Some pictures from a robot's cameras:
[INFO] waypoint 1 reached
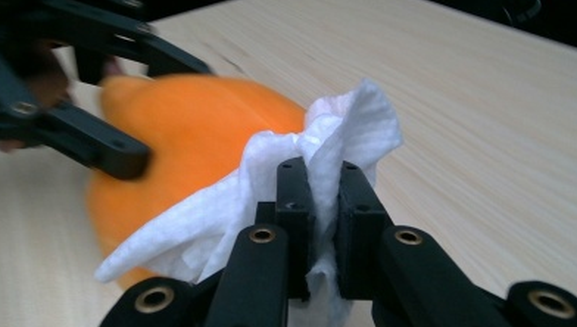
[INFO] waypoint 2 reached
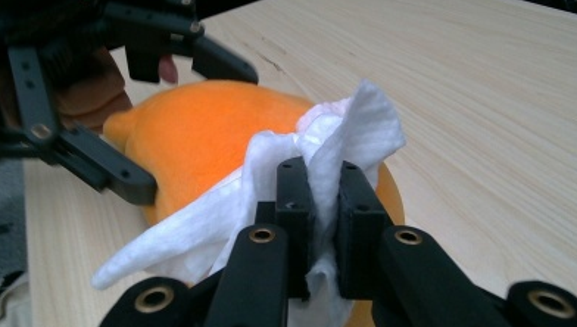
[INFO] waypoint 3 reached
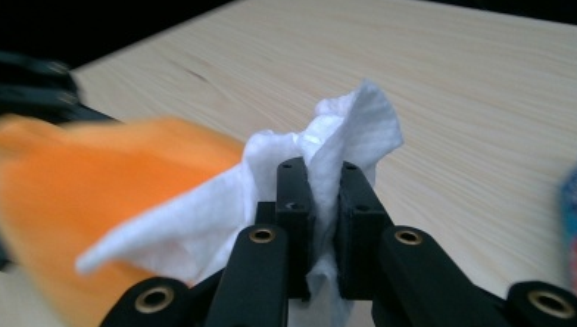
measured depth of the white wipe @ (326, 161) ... 92mm.
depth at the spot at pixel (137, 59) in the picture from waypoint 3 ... 470mm.
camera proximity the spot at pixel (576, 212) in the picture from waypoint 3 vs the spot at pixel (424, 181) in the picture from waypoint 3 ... The spot at pixel (576, 212) in the picture from waypoint 3.
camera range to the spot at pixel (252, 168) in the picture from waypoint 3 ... 104mm.
